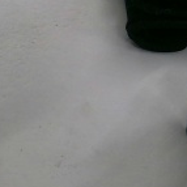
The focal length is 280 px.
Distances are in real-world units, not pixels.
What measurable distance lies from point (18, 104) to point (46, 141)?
17mm

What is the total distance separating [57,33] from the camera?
0.12m

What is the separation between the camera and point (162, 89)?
0.11 m

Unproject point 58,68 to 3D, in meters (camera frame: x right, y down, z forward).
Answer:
(-0.014, -0.010, 0.110)

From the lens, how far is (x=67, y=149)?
9.6cm

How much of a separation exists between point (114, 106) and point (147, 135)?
1.5 cm

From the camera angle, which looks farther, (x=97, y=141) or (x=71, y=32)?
(x=71, y=32)

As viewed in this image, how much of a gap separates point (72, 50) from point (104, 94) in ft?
0.07

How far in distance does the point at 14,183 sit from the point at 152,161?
0.151 ft

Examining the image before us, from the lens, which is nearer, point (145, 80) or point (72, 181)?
point (72, 181)

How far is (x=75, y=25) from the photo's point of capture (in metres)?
0.12

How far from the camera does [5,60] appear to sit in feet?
0.35

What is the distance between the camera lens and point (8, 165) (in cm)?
9.0

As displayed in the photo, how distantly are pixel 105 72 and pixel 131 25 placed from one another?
0.02m

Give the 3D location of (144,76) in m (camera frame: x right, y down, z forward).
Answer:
(0.019, -0.007, 0.115)

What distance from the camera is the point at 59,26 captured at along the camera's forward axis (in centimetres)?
12.0

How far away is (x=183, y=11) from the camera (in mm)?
107

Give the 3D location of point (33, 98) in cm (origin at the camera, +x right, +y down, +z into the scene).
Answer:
(-2.2, 0.2, 10.3)

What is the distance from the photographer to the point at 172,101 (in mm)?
112

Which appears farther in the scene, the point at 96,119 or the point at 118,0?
the point at 118,0

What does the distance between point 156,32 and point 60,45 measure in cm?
3.7
